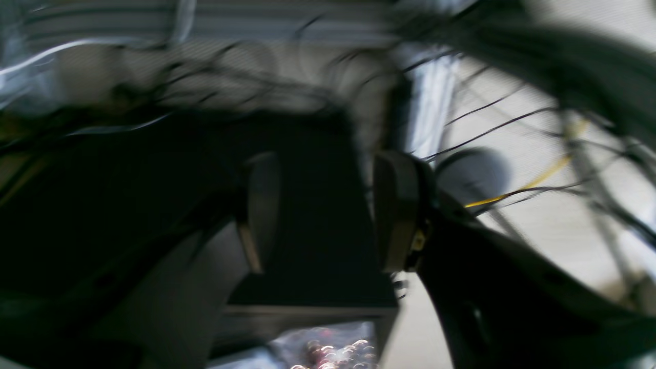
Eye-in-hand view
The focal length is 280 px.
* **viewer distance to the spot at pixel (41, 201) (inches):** 13.4
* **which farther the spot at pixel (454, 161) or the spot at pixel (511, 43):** spot at pixel (454, 161)
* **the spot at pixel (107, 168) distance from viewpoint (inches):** 16.0
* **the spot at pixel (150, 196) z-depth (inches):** 14.4
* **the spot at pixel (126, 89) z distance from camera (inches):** 24.4
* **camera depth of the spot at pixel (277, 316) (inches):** 10.3
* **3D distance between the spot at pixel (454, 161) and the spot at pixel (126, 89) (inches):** 31.4
